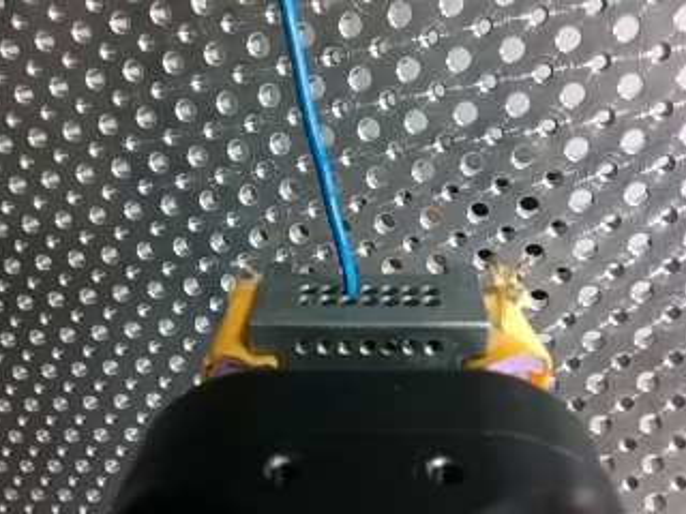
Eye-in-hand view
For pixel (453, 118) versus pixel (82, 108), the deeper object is pixel (82, 108).
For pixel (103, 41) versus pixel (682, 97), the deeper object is pixel (103, 41).
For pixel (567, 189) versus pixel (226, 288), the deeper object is pixel (226, 288).
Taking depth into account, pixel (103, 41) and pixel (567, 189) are 20.7cm apart.
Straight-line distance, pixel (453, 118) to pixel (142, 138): 14.1cm.
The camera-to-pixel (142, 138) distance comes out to 29.6cm.
